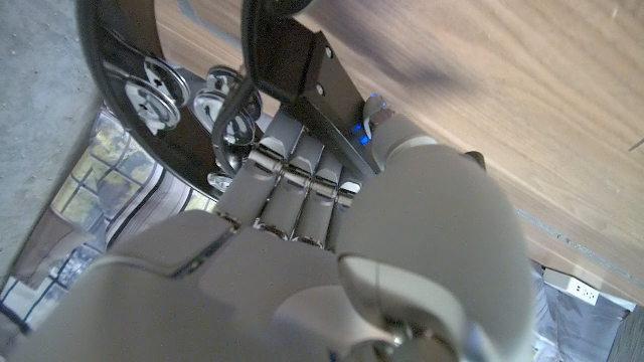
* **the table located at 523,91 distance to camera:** 15 cm
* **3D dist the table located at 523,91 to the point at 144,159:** 59 cm
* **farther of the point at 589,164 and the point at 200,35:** the point at 200,35
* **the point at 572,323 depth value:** 76 cm
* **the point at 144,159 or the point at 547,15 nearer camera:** the point at 547,15
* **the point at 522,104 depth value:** 17 cm
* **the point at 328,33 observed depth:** 19 cm
